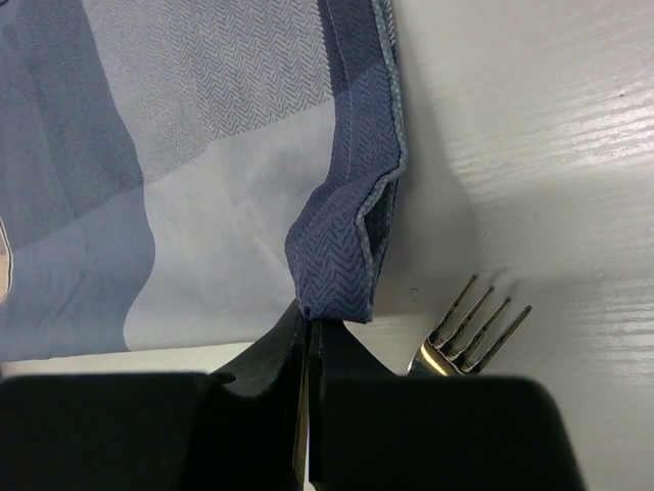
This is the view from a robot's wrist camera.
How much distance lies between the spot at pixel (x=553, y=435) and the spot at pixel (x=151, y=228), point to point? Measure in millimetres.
254 mm
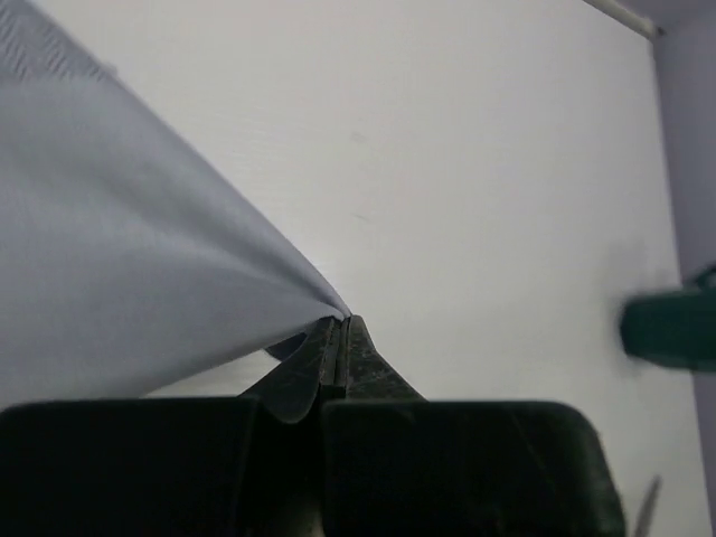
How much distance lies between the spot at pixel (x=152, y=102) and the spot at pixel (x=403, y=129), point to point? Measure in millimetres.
142 mm
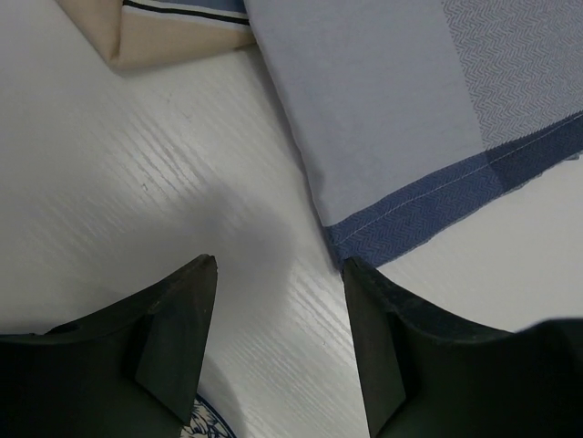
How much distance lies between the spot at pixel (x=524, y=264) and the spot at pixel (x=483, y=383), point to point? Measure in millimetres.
216 mm
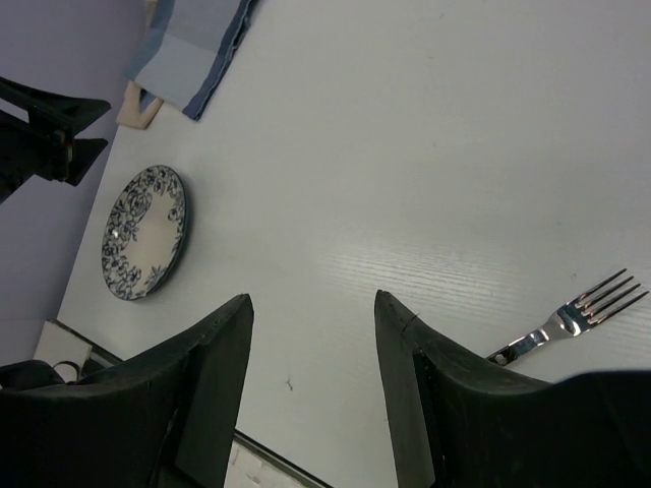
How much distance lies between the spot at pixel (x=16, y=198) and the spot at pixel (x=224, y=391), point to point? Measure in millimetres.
796 mm
